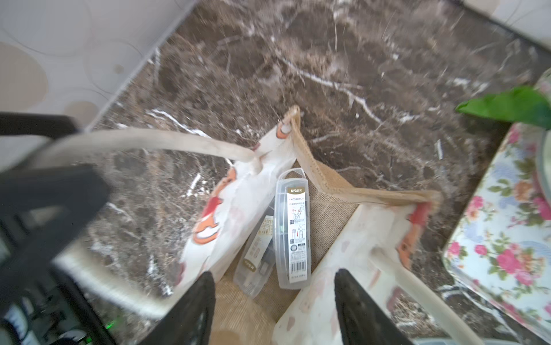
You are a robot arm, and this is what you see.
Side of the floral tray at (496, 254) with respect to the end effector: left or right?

right

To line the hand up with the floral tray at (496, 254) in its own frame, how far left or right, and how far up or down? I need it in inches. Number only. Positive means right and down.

10.9, 4.2

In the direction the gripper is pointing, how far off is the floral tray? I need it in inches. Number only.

4.4

